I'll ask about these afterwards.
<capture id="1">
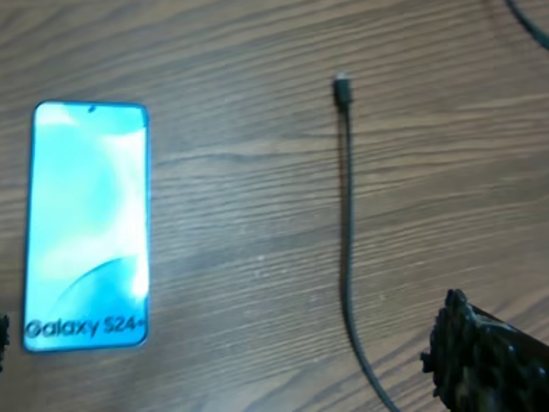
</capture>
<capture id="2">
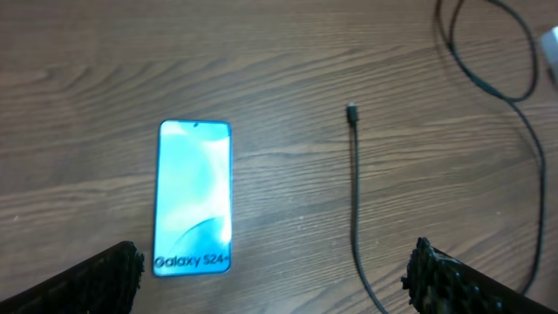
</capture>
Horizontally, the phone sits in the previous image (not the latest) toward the left.
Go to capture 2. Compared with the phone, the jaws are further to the right in the image.
